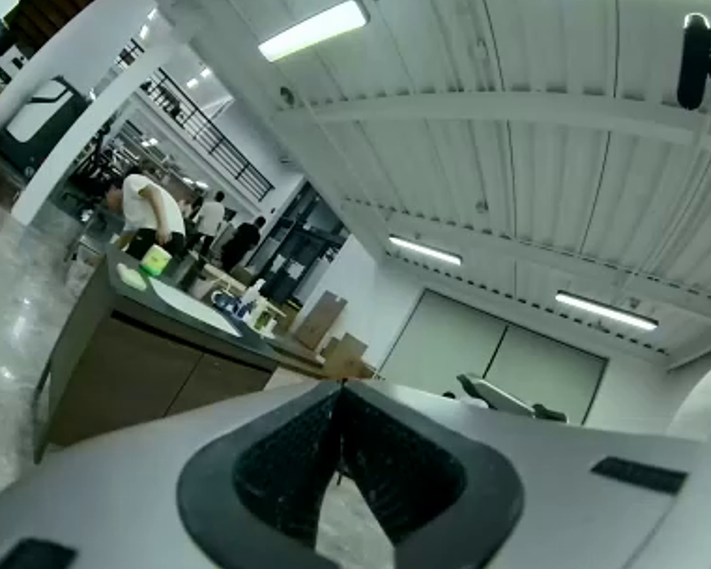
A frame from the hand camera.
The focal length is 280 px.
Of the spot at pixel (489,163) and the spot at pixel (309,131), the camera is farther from the spot at pixel (309,131).
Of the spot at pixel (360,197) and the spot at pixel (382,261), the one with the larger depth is the spot at pixel (382,261).
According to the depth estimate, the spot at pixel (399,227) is 4.28 m from the camera.
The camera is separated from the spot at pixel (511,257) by 3.12 m.
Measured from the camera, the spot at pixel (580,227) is 2.20 m away.
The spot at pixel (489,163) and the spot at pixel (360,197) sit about 2.33 m from each other.
